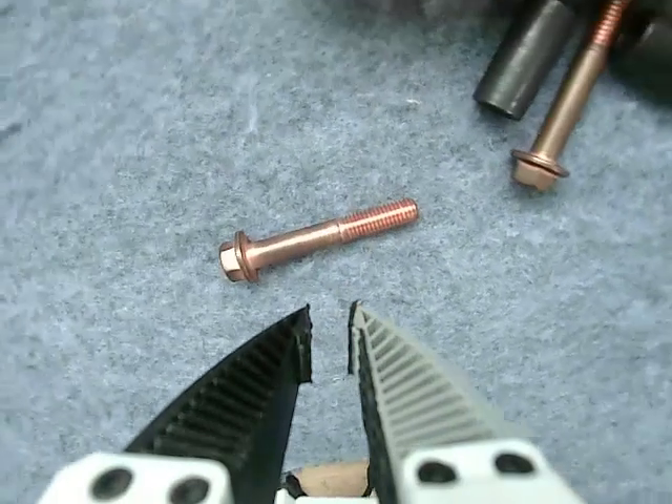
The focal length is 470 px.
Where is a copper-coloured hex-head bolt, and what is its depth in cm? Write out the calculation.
Pixel: (244, 256)
Edge pixels: (221, 261), (403, 225)
Size in pixels = sqrt((403 - 221)^2 + (261 - 225)^2) = 186 px
Physical size ≈ 7.0 cm
Depth = focal length * physical size / size in pixels = 470 * 7.0 / 186 = 17.7 cm
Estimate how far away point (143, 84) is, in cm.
16.8
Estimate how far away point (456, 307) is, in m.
0.194
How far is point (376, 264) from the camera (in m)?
0.188
